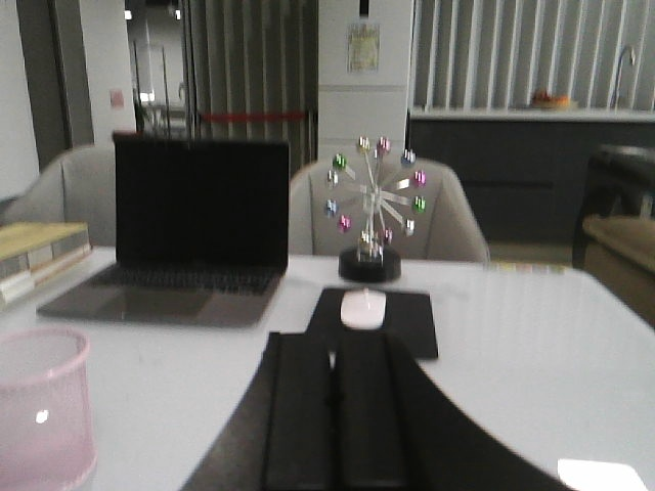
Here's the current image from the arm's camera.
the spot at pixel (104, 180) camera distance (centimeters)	125
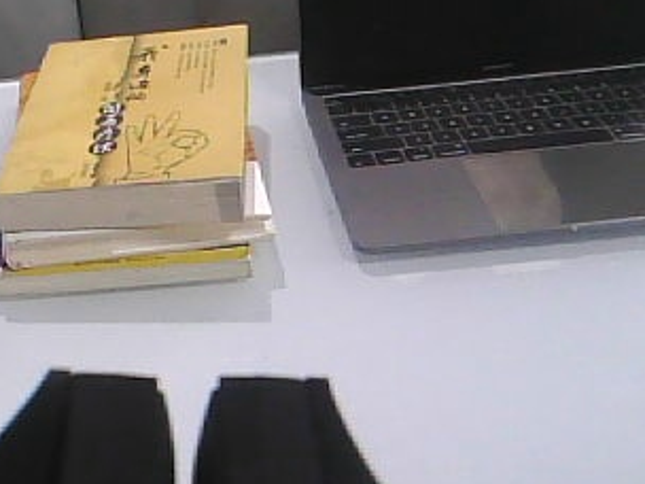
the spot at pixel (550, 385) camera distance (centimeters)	53
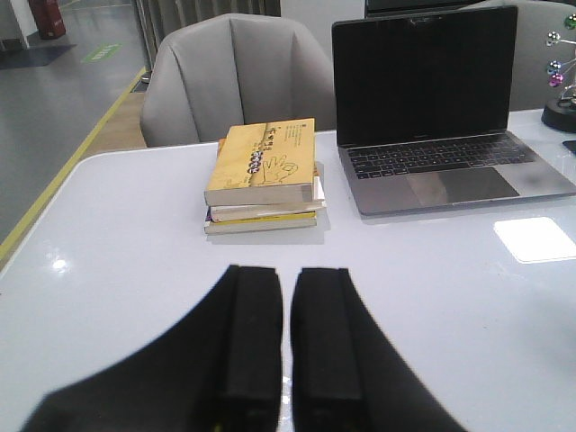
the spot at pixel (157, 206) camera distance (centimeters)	68
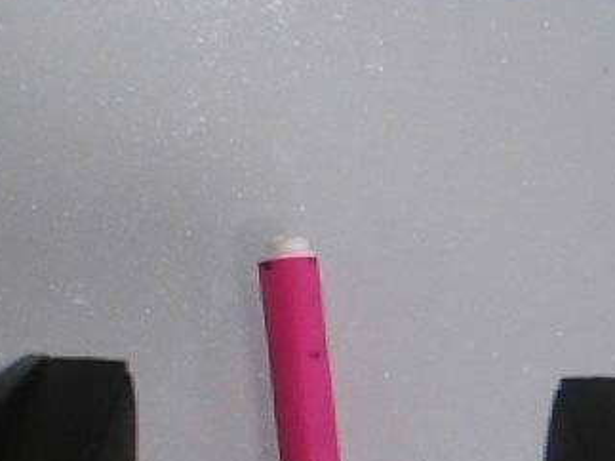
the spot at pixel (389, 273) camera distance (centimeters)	26
